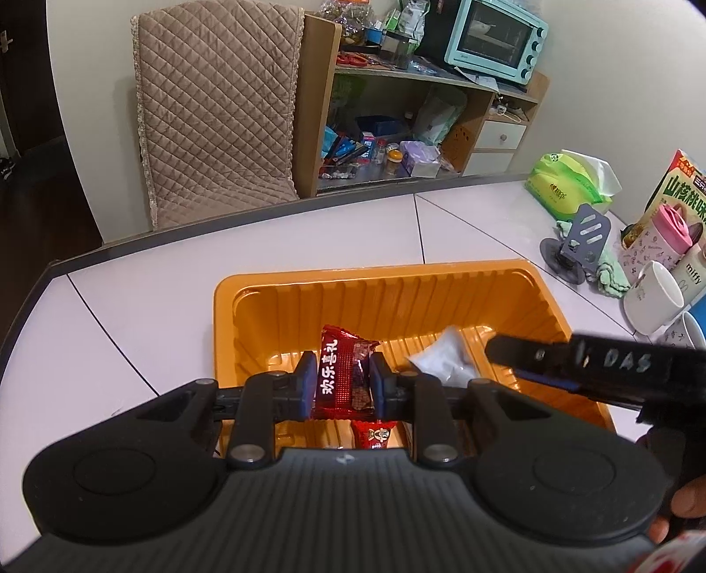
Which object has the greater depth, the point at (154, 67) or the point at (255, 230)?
The point at (154, 67) sits farther back.

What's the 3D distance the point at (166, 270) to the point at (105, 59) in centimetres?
Around 90.0 centimeters.

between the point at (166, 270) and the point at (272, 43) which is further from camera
The point at (272, 43) sits farther back.

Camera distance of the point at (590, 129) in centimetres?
85.1 centimeters, roughly.

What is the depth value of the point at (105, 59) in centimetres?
Roughly 60.6 centimeters from the viewpoint.

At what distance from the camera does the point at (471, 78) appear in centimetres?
Looks like 83.9 centimeters.

